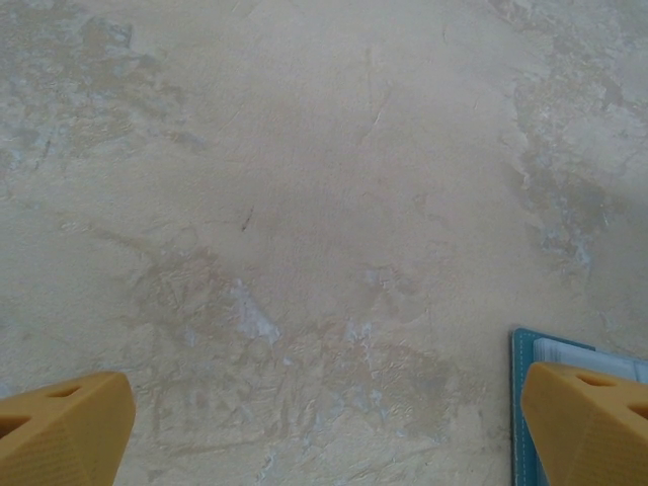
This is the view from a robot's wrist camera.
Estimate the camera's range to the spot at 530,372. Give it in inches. 3.5 inches
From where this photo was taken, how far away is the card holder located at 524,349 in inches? 8.6 inches
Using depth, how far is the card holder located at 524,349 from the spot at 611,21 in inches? 14.4 inches
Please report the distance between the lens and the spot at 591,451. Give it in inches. 2.7 inches
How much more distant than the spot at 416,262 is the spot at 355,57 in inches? 1.7 inches
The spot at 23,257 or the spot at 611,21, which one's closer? the spot at 23,257
